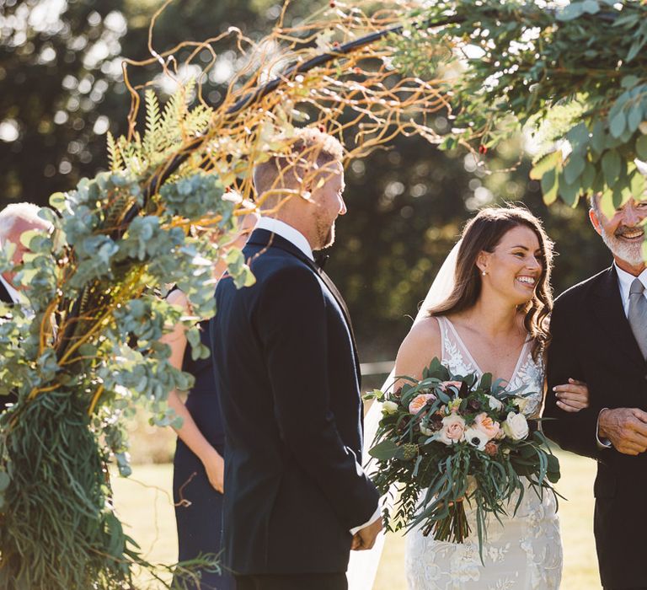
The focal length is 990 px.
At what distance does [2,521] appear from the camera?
2719 mm

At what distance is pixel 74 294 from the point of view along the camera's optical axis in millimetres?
2732

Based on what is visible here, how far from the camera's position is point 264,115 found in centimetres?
292

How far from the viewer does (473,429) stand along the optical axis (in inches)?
160

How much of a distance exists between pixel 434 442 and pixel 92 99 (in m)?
25.1

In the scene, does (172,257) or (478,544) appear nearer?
(172,257)

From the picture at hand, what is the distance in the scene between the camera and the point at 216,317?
370 cm

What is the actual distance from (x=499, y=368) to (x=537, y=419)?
18.9 inches

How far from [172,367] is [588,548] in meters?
7.78

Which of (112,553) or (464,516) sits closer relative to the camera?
(112,553)

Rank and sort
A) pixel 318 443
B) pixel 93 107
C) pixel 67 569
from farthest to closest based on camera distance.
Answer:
1. pixel 93 107
2. pixel 318 443
3. pixel 67 569

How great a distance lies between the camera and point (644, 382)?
168 inches

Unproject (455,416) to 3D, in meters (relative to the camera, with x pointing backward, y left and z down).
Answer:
(-4.07, -0.54, 0.50)

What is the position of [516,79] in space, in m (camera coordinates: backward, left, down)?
(-2.78, -0.54, -0.61)

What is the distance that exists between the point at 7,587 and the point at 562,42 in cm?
212

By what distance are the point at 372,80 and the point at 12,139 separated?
26.5m

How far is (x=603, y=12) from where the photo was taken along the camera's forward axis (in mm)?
2658

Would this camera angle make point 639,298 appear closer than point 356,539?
No

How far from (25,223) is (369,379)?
19.2 meters

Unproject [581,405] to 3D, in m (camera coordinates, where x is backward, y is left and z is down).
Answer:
(-4.34, -1.13, 0.49)

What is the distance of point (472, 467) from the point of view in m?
4.05

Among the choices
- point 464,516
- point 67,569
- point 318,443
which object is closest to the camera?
point 67,569

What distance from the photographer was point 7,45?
86.8ft
